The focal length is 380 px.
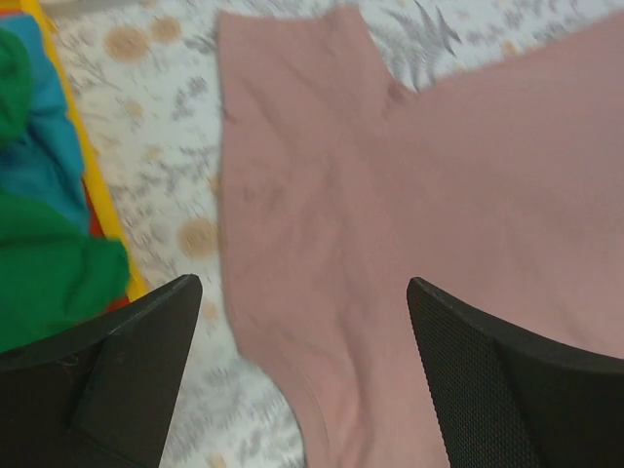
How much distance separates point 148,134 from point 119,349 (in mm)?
316

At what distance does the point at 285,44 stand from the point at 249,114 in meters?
0.087

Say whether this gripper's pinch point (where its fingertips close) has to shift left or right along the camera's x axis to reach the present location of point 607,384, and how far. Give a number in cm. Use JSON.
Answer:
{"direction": "right", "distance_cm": 4.2}

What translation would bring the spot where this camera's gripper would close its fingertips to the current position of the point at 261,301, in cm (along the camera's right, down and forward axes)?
(-3.8, 4.2, 20.6)

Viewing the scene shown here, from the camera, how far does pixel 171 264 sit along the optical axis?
346mm

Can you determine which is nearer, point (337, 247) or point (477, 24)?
point (337, 247)

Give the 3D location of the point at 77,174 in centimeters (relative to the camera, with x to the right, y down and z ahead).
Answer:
(-16.4, -4.6, 27.4)

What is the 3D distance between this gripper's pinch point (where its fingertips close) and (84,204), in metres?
0.213

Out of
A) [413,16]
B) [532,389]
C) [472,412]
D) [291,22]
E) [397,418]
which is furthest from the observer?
[413,16]

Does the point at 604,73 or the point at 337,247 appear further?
the point at 604,73

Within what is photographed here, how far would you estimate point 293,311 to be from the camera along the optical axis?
35.9 centimetres

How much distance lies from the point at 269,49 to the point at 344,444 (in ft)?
1.287

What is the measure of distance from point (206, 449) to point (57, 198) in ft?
0.788

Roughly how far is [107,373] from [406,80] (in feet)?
1.358

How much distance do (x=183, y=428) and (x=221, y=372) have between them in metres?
0.056

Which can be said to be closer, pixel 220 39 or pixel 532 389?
pixel 532 389

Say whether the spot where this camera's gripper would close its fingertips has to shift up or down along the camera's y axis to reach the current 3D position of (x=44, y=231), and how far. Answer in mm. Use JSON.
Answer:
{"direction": "up", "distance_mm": 22}

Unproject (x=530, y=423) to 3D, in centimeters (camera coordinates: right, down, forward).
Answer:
(4.0, 3.3, 6.7)

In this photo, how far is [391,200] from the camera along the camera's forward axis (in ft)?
1.280

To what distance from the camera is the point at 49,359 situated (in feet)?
0.225

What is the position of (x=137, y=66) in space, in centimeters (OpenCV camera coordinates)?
(-16.0, -16.5, 36.5)

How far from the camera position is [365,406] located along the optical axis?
0.358 m

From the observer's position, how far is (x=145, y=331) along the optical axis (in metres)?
0.101

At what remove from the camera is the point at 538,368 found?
65 millimetres

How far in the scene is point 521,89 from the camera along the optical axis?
0.434m

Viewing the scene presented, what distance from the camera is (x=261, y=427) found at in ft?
1.119

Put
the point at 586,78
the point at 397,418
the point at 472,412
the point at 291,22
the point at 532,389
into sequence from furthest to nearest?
the point at 586,78 → the point at 291,22 → the point at 397,418 → the point at 472,412 → the point at 532,389
